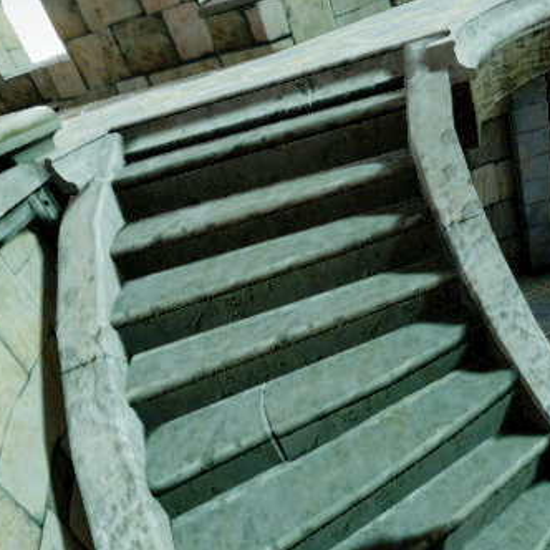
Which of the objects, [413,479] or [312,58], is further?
[312,58]

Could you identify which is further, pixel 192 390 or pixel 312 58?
pixel 312 58

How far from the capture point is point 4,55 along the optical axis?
322 inches

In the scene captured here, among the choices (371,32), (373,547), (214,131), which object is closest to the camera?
(373,547)

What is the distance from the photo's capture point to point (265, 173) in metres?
3.55

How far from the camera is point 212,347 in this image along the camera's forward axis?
3.13 metres

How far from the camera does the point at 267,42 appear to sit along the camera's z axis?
19.5ft

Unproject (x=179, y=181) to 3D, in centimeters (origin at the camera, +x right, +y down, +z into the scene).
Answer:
(-61, -62, 368)

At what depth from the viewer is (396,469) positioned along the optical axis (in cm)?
263

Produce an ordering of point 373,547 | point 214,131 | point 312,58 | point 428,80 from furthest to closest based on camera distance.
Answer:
1. point 312,58
2. point 214,131
3. point 428,80
4. point 373,547

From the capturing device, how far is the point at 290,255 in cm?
318

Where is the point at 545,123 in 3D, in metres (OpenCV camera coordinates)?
(3.80, -2.12, 7.03)

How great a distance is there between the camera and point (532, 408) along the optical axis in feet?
9.14

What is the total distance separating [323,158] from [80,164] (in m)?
1.67

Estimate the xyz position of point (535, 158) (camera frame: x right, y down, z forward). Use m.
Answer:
(3.79, -1.69, 7.28)

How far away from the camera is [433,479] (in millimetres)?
2777

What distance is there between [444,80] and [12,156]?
268 cm

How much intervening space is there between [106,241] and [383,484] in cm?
224

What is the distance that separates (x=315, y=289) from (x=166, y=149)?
5.04 ft

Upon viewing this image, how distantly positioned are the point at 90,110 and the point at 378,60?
4434 mm

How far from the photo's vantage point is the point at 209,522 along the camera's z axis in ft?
9.01

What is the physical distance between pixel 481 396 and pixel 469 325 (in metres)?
0.40

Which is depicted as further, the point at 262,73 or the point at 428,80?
the point at 262,73
